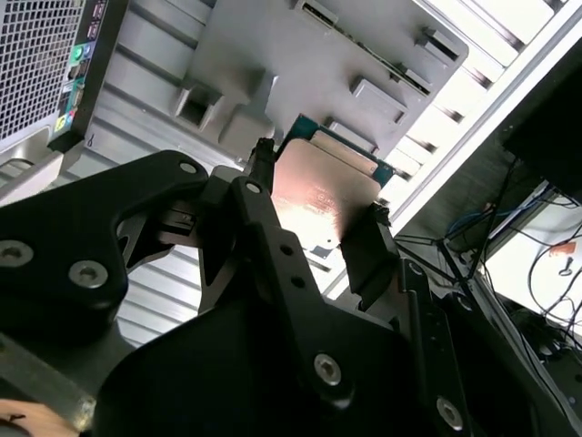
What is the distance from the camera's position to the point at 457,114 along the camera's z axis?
369 mm

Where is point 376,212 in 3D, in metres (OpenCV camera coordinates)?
(0.035, -0.002, 0.144)

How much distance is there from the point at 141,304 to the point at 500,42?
1.754ft

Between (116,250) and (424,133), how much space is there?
0.367m

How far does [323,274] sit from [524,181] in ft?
3.896

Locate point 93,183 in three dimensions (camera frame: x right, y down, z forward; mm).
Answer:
(-45, -8, 82)

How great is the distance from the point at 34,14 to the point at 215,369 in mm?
261

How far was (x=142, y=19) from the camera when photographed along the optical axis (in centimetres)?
32.4

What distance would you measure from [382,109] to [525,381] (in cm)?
30.0

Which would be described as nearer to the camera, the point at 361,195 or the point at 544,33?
the point at 361,195

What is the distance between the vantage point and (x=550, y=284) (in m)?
1.447

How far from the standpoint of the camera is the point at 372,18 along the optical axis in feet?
1.034

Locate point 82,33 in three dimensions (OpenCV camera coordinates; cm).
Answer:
(-16.6, -14.7, 28.7)

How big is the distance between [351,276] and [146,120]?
1.036 ft

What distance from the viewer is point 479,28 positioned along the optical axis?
324 millimetres

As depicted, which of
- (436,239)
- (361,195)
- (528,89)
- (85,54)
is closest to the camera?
(361,195)

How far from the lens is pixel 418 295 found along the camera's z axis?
99 mm

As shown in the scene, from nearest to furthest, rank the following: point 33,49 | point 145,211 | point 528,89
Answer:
1. point 145,211
2. point 33,49
3. point 528,89

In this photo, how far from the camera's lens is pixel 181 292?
0.505m

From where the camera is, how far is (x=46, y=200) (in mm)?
72

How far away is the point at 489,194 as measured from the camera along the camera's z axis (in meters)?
1.371

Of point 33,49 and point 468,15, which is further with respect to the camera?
point 468,15

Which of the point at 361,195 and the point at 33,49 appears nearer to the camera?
the point at 361,195
